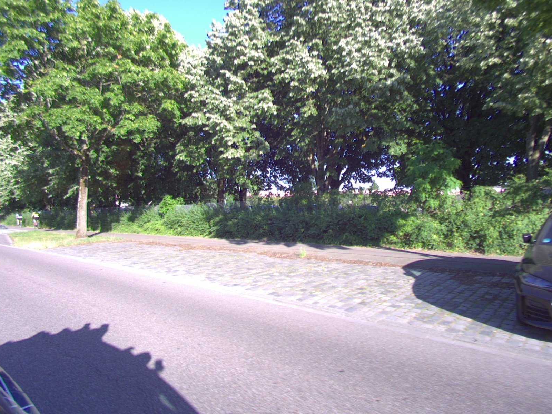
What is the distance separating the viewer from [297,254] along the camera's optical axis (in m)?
12.2

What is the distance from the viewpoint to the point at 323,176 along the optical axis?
59.0ft

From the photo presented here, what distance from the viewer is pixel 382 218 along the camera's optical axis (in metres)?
13.0

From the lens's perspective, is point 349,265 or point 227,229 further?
point 227,229

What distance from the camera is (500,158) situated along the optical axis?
18.0 meters

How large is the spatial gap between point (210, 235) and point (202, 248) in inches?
138

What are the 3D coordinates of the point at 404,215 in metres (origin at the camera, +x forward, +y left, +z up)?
(12.50, -4.65, -0.28)

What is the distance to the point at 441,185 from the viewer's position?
12228mm

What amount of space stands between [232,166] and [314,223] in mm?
8666

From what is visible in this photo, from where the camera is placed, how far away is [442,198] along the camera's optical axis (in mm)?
12411

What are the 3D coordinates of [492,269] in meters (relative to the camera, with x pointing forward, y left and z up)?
(8.20, -5.12, -1.44)

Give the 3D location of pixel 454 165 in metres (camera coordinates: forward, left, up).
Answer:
(12.09, -6.25, 1.40)

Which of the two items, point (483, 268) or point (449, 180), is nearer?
point (483, 268)

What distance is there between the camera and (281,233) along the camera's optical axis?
15.7 metres

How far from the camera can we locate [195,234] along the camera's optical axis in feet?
63.7

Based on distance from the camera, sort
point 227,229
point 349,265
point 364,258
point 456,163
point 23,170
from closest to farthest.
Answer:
1. point 349,265
2. point 364,258
3. point 456,163
4. point 227,229
5. point 23,170

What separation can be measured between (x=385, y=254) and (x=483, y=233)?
2.89 metres

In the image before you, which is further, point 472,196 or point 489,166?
point 489,166

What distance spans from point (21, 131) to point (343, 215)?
19.8 meters

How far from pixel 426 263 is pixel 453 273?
123 centimetres

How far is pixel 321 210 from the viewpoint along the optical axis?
15.0 metres

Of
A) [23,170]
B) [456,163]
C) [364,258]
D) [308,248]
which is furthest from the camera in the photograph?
[23,170]

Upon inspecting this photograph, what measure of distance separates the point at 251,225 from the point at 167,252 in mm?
4044
